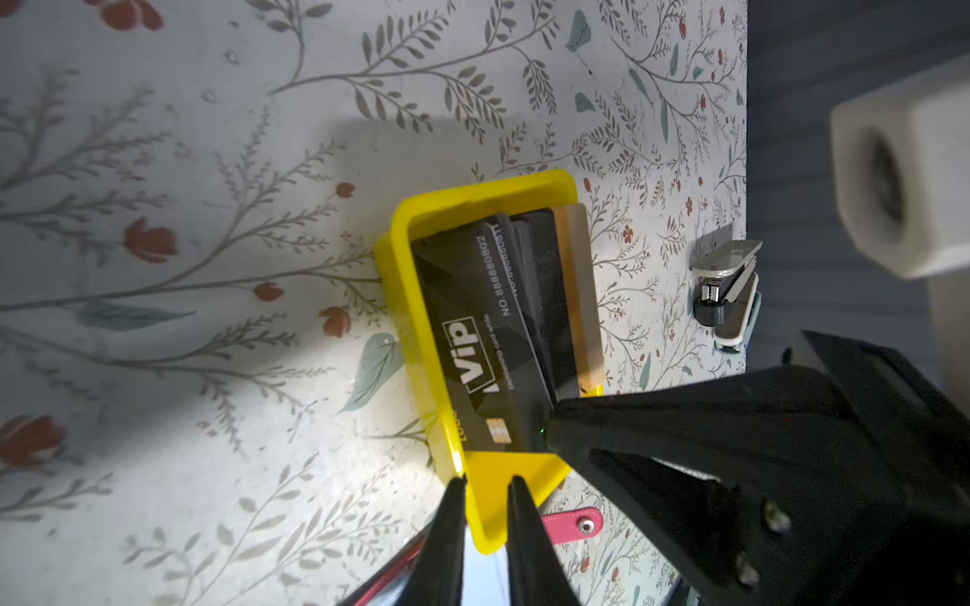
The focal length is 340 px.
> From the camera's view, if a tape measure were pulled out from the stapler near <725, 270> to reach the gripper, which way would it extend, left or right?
left
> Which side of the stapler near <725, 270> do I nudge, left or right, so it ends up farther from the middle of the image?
left
